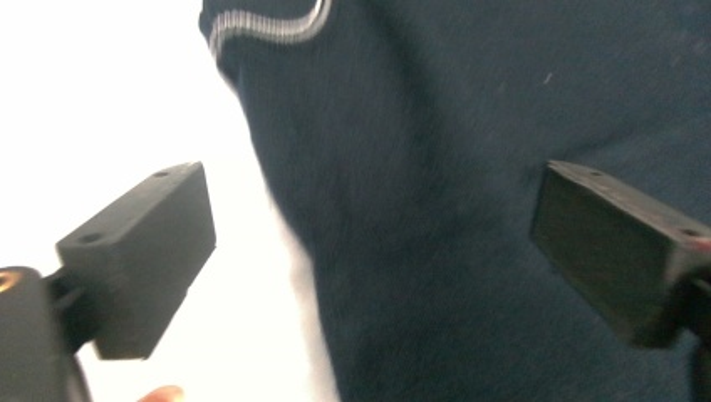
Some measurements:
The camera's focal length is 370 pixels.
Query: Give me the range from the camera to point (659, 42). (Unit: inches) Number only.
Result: 8.2
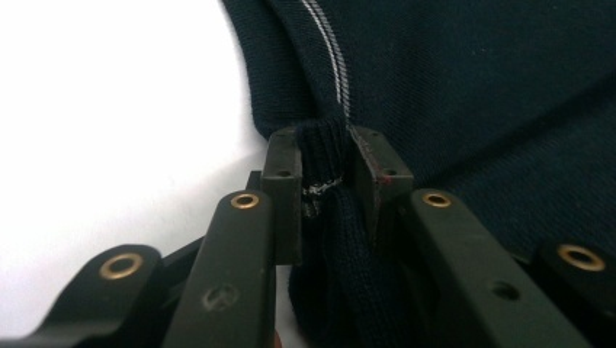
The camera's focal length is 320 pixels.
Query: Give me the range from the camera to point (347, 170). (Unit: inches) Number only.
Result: 4.5
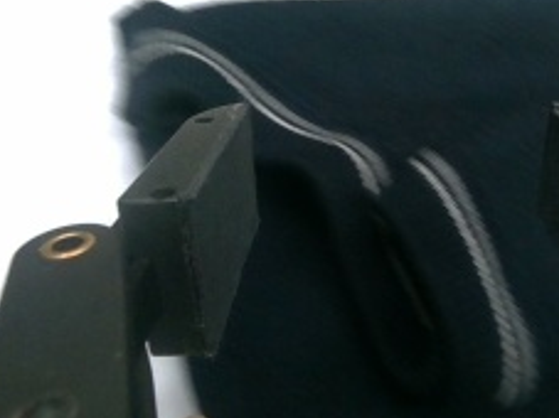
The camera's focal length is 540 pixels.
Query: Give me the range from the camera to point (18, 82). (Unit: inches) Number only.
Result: 7.3
